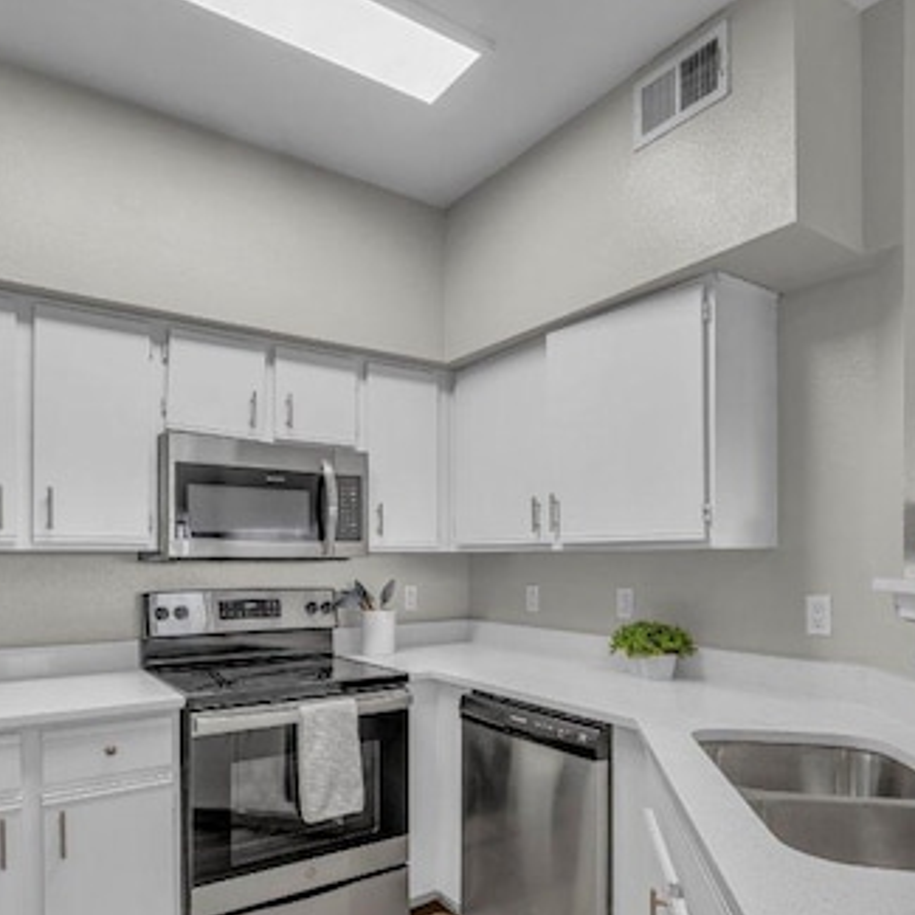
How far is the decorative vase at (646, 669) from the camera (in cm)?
241.4
